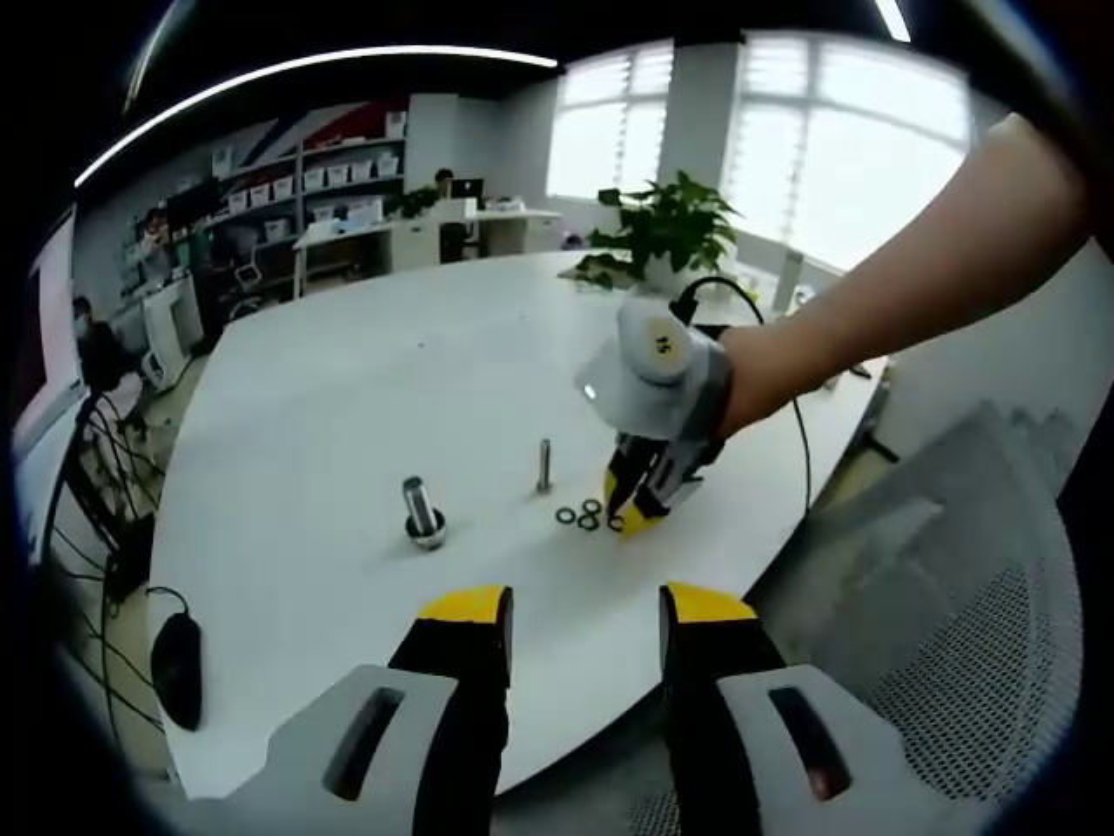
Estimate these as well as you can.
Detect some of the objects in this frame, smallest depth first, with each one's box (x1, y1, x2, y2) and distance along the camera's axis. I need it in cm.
- metal cylinder: [402, 475, 437, 536], 25.8 cm
- white desk: [151, 253, 882, 798], 34.5 cm
- green potted plant: [576, 171, 736, 293], 79.0 cm
- white desk: [292, 209, 560, 298], 237.8 cm
- white storage bin: [352, 158, 372, 183], 318.3 cm

